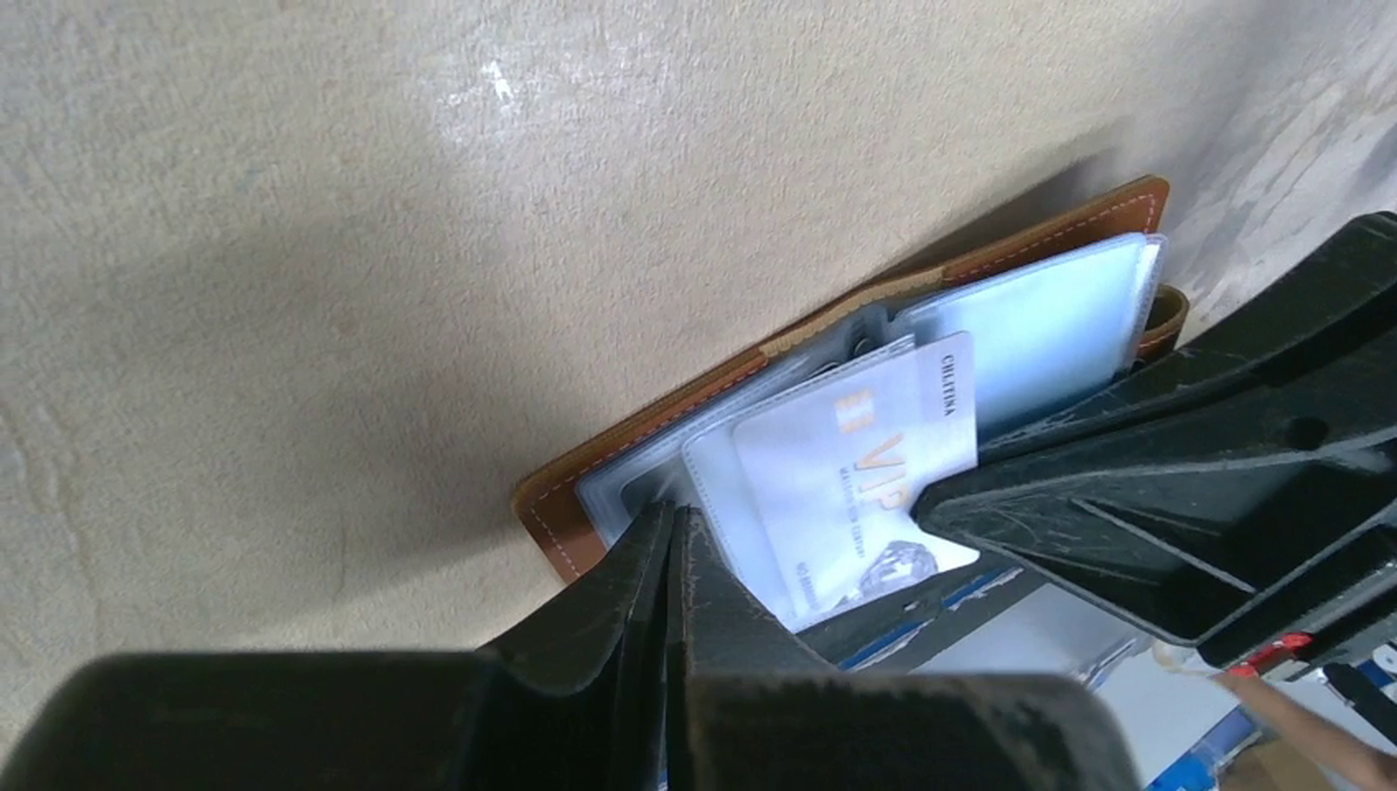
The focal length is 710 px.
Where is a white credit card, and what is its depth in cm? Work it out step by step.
Pixel: (845, 445)
Endpoints: (762, 520), (976, 444)
Span in the image = √((976 − 762)² + (520 − 444)²) = 227 px
Physical span ≈ 5.6 cm
Depth = focal length × physical span ÷ span in the image = 710 × 5.6 ÷ 227 = 17.5 cm
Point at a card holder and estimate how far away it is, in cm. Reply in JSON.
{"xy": [1127, 210], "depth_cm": 16.5}
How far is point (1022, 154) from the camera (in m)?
0.152
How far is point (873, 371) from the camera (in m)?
0.150
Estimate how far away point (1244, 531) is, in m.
0.170
